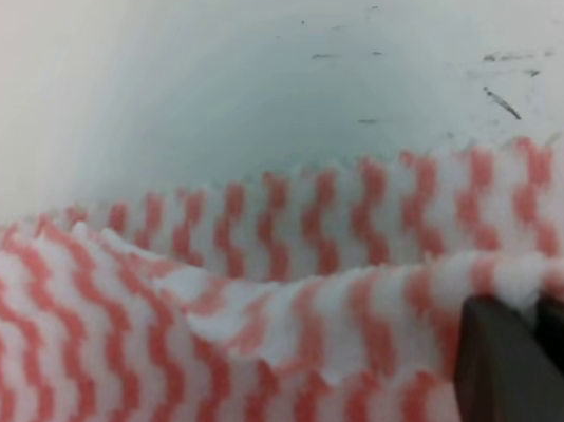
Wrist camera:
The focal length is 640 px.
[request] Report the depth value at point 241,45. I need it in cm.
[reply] 21.7
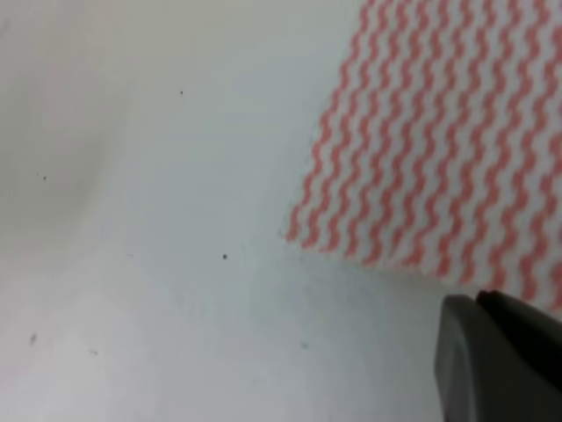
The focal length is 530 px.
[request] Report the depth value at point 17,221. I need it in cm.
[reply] 47.3
